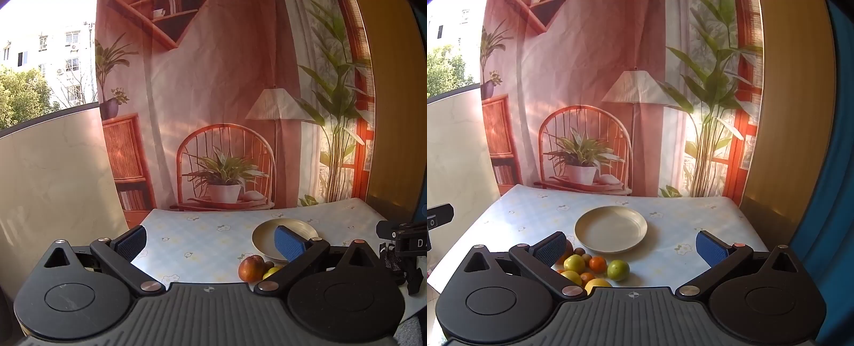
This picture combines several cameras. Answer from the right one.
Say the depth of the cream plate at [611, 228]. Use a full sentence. The camera is separated from the cream plate at [611, 228] by 22.5 inches.
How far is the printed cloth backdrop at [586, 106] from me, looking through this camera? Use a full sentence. The printed cloth backdrop at [586, 106] has a depth from the camera of 28.4 inches.
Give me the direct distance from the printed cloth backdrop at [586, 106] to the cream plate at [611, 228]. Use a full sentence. Taking depth into account, the printed cloth backdrop at [586, 106] and the cream plate at [611, 228] are 18.6 inches apart.
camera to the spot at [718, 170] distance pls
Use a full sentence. The camera sees the spot at [718, 170] at a depth of 31.1 inches.
